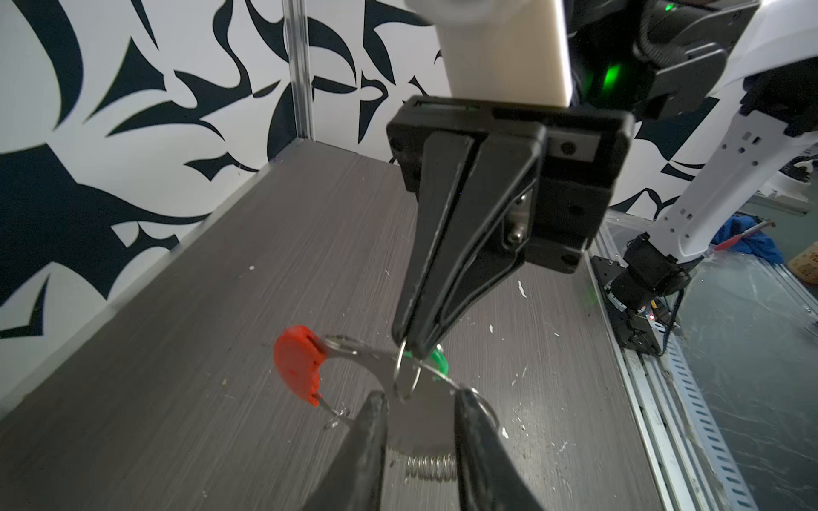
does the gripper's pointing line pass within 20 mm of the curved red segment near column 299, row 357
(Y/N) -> N
